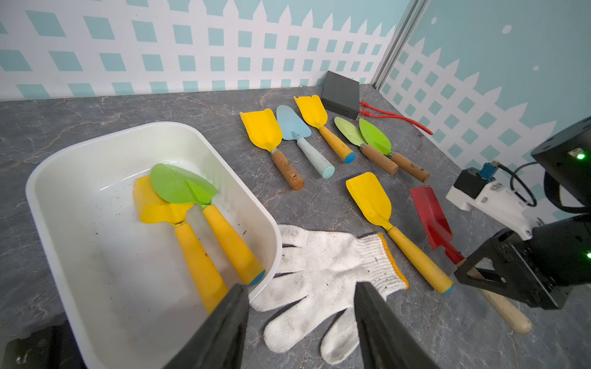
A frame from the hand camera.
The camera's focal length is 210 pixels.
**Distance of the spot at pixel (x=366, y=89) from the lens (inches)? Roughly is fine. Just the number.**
26

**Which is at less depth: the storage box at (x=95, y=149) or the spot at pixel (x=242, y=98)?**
storage box at (x=95, y=149)

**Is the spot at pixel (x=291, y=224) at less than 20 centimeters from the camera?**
Nope

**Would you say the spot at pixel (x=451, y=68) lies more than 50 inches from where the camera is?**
Nope

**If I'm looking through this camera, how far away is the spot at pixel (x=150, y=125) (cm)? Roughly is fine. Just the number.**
27

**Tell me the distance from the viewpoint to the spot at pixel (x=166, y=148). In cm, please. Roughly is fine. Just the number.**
30

